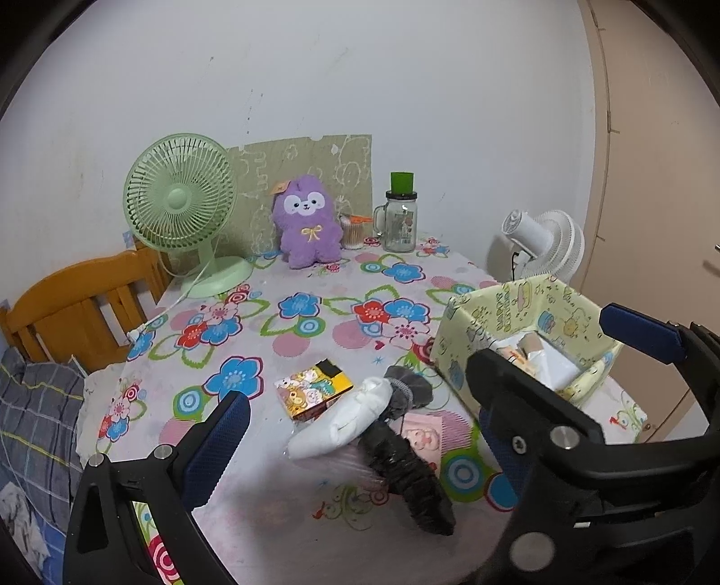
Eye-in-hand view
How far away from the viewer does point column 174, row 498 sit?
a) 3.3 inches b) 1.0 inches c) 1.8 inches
c
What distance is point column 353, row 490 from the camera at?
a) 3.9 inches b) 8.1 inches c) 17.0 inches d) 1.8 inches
b
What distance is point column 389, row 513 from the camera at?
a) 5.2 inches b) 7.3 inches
b
